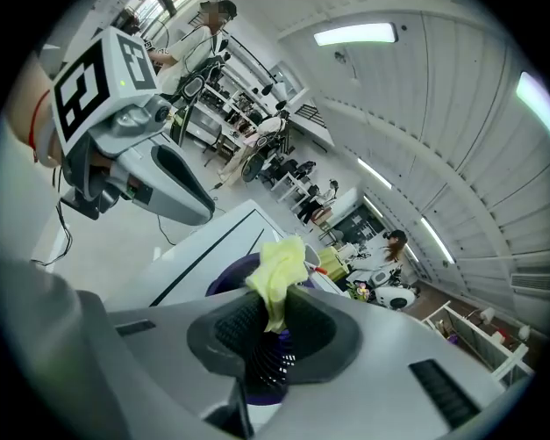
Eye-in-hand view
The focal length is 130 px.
point 348,131 distance to camera - 298 cm.
point 286,211 camera depth - 365 cm.
the cloth at pixel 279,268 distance from viewpoint - 10 cm.
point 385,168 observed depth - 273 cm.
closest to lens, point 346,115 or point 177,234 - Point 177,234.
distance point 356,134 to the cloth at pixel 279,268 - 414 cm.
